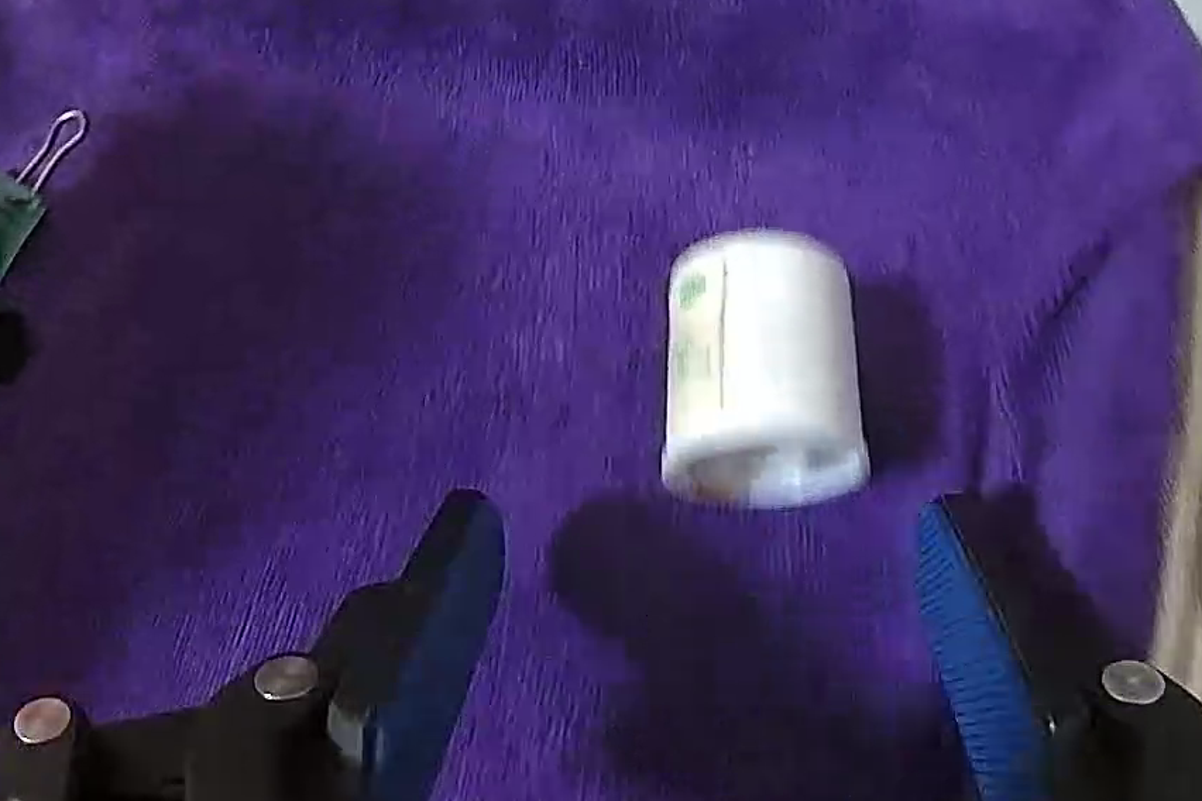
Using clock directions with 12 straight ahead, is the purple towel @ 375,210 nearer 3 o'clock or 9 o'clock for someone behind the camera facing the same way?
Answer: 9 o'clock
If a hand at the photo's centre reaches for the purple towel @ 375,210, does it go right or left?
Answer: left
